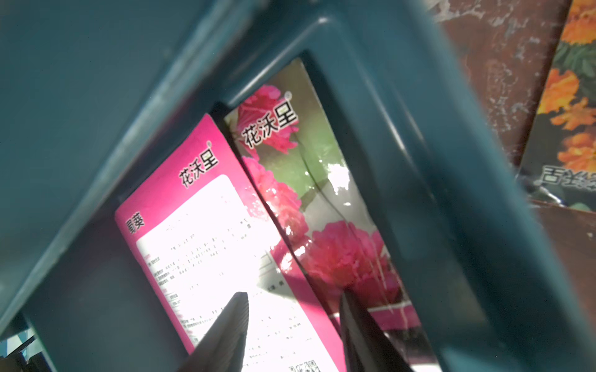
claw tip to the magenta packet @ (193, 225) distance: 7 cm
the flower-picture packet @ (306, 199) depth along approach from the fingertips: 2 cm
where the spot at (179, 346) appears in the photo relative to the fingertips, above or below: below
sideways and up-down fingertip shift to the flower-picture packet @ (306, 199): right: 1 cm / up: 4 cm
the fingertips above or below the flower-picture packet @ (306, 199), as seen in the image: below
